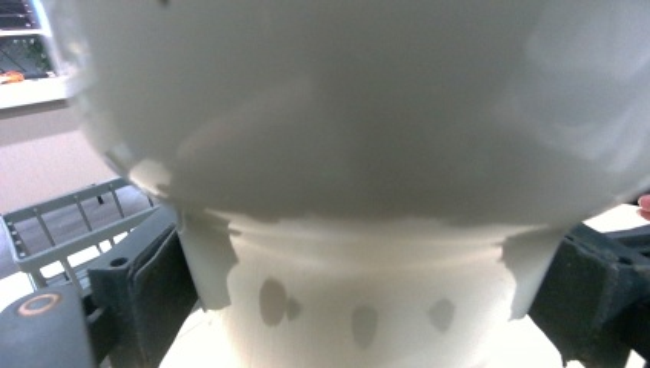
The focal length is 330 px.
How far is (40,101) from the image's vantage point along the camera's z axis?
3.809ft

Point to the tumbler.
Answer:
(361, 305)

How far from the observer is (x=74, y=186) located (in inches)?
52.19

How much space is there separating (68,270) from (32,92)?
1295mm

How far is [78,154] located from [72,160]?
0.104 feet

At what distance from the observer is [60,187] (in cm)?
129.3

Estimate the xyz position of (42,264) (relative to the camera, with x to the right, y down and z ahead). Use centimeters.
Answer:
(-16.8, 4.8, 19.6)

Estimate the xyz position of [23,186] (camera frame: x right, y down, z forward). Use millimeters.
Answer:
(-1102, 8, 1207)

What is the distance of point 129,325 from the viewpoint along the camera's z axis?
6.6 centimetres

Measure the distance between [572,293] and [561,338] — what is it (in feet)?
0.04

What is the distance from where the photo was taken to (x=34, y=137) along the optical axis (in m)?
1.19

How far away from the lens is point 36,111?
1.17 m

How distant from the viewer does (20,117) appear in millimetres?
1147

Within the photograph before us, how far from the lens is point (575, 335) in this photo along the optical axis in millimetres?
71
